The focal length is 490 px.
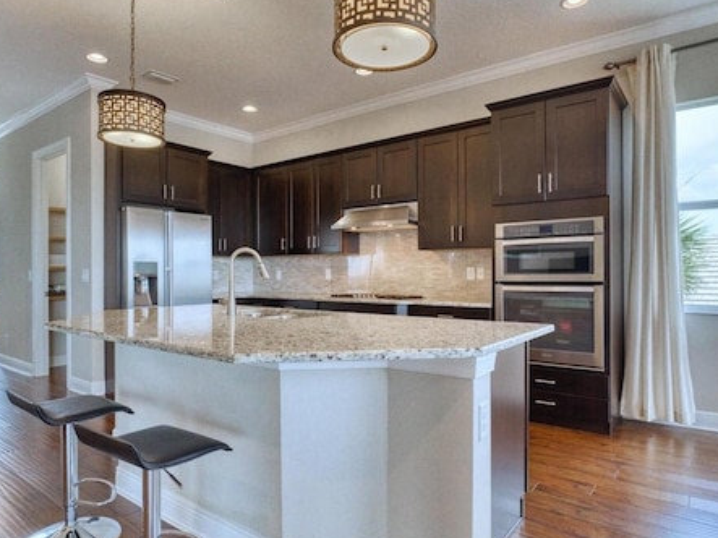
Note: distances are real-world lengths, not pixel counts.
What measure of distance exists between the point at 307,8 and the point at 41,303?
4.29 m

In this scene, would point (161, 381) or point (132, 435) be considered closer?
point (132, 435)

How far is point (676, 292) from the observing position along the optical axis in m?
3.44

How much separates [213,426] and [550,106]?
3251mm

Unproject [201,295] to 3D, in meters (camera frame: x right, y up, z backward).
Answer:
(-1.71, -0.29, -5.27)

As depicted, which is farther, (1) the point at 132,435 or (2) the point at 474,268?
(2) the point at 474,268

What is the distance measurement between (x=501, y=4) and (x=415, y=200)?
1.84m

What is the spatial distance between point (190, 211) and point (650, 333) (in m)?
4.40

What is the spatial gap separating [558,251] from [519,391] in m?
1.73

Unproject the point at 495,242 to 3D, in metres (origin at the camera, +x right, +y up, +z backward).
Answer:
(1.10, 0.22, -3.98)

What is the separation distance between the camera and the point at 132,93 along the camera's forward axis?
273cm

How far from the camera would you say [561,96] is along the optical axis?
367 cm

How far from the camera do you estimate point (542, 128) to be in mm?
3763

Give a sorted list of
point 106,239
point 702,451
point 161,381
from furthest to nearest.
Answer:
point 106,239 → point 702,451 → point 161,381

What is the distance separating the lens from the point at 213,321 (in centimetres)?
251

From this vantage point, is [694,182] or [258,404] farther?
[694,182]

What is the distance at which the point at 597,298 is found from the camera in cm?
351

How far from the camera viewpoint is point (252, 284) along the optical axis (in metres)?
6.61

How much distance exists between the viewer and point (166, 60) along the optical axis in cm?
418

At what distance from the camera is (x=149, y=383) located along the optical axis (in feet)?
8.05

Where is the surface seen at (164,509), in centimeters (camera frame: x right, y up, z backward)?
(-94, -116, -234)

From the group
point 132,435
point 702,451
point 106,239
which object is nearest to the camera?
point 132,435

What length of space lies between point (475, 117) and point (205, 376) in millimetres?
3600
